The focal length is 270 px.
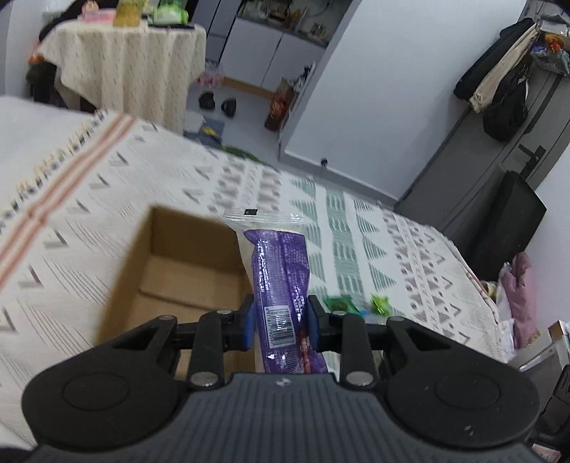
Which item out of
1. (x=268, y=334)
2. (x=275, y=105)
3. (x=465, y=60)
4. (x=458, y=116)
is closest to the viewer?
(x=268, y=334)

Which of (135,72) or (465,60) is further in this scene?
(465,60)

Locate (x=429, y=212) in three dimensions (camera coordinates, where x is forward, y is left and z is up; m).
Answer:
(1.490, -0.934, 0.155)

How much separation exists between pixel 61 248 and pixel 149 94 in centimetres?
57.2

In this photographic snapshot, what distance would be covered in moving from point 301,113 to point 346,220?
1.077 m

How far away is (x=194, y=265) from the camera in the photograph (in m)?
0.382

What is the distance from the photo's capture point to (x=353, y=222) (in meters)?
0.640

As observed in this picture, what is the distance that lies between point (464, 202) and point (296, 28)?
2430 millimetres

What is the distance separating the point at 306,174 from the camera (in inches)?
65.51

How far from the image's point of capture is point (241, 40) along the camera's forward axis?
2.013 m

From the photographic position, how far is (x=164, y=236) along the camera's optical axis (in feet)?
1.128

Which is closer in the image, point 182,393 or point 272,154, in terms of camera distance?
point 182,393

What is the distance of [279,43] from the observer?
6.670 feet

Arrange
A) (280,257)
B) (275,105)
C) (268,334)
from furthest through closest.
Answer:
(275,105) > (280,257) > (268,334)

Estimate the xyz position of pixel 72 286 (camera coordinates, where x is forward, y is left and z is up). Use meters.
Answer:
(0.277, 0.291, -0.069)

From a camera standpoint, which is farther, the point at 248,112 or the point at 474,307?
the point at 248,112

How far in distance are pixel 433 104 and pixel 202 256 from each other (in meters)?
1.624

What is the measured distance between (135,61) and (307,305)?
0.783 meters

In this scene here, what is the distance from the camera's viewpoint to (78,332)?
24.1cm

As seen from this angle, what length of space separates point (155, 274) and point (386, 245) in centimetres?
52.0

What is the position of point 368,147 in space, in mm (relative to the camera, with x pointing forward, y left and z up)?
(1557, -546, 573)

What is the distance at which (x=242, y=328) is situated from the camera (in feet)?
0.325

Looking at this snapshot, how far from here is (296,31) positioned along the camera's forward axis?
86.81 inches
